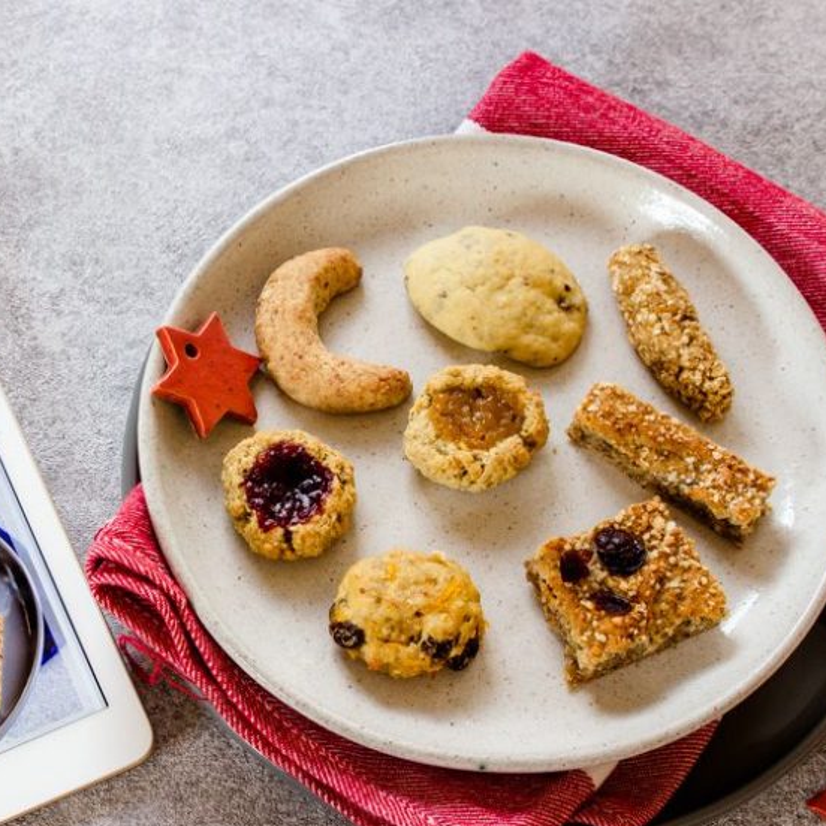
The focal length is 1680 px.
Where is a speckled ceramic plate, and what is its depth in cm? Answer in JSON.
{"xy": [545, 494], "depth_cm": 58.3}
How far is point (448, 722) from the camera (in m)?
0.554
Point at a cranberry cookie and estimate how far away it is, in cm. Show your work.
Pixel: (407, 614)
Opposite edges: (329, 606), (485, 623)
Size in pixels = √((485 - 329)² + (623 - 606)²) = 157 px
Actual size ≈ 5.1 cm
Distance = focal length · actual size / size in pixels = 1680 · 5.1 / 157 = 54.6 cm
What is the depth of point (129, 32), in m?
0.708
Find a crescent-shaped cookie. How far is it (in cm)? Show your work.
Pixel: (306, 343)
Opposite edges: (282, 265), (356, 412)
Size in pixels = √((356 - 282)² + (412 - 265)²) = 165 px
Actual size ≈ 5.8 cm
Distance = focal length · actual size / size in pixels = 1680 · 5.8 / 165 = 59.1 cm
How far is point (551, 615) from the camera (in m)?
0.564
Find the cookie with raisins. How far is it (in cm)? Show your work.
Pixel: (624, 590)
Opposite edges: (543, 612), (705, 567)
Size in pixels = √((705 - 543)² + (612 - 567)²) = 168 px
Actual size ≈ 5.5 cm
Distance = focal length · actual size / size in pixels = 1680 · 5.5 / 168 = 55.0 cm
